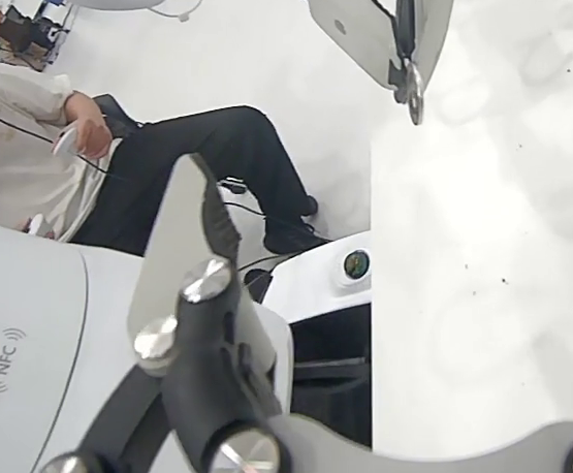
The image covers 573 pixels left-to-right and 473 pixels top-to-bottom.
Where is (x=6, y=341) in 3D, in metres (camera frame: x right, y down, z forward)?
(-0.175, 0.065, 0.376)

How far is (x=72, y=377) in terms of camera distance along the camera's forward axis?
39.2 centimetres

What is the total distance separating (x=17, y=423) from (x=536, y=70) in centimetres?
40.6

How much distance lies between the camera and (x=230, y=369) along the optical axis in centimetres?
8.0

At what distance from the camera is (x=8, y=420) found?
0.37 meters

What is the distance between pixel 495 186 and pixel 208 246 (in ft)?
0.79

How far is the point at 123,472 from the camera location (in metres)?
0.08

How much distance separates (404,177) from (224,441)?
32.0 centimetres

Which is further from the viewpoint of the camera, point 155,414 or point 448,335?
point 448,335

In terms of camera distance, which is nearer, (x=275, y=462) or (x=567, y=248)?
(x=275, y=462)

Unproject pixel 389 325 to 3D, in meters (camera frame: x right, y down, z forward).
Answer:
(0.072, 0.061, 0.344)

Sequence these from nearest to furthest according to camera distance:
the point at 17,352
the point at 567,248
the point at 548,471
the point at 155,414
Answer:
1. the point at 548,471
2. the point at 155,414
3. the point at 567,248
4. the point at 17,352

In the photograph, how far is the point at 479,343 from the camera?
28.0cm

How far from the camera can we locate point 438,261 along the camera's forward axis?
1.049ft

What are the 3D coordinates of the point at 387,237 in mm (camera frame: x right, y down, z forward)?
(77, 2, 367)

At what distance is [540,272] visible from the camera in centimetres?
25.6

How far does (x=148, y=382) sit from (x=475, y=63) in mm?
327

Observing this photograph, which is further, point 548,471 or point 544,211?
point 544,211

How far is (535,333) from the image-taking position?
252 mm

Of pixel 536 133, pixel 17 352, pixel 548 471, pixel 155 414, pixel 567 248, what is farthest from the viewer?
pixel 17 352

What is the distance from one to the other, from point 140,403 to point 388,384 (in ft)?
0.88

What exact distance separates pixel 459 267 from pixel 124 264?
296 mm

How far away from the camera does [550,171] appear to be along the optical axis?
10.34 inches
